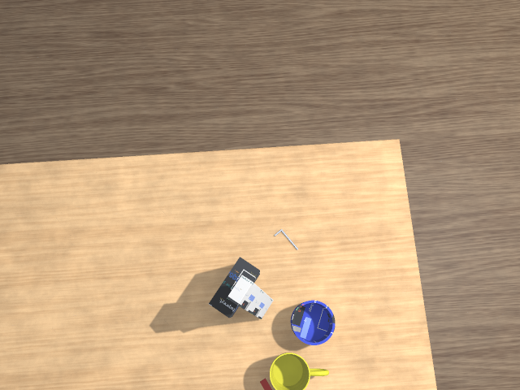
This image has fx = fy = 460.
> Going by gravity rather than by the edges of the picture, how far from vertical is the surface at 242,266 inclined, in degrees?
90°
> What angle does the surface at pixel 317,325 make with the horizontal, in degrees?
0°
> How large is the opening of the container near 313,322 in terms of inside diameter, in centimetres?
8 cm
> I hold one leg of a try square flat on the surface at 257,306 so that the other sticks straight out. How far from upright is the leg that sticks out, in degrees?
75°
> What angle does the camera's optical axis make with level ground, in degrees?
76°
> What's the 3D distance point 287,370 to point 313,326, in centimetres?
10 cm
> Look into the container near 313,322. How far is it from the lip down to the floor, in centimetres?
4 cm
